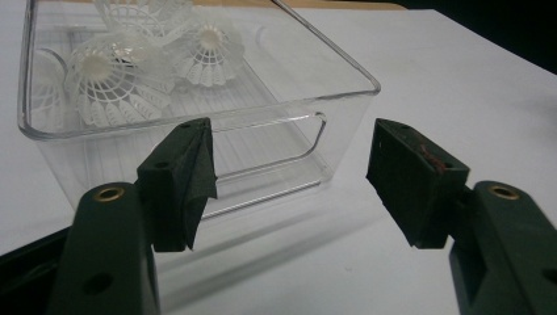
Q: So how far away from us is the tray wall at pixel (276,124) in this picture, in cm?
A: Looks like 13.5 cm.
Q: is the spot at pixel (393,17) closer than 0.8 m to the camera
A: yes
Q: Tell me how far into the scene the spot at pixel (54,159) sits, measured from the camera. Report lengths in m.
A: 0.094 m from the camera.
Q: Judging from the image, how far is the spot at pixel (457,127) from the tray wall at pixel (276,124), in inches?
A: Around 9.9 in.
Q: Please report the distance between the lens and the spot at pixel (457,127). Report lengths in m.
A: Close to 0.299 m.
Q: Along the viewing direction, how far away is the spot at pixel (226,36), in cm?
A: Roughly 27.6 cm from the viewpoint.
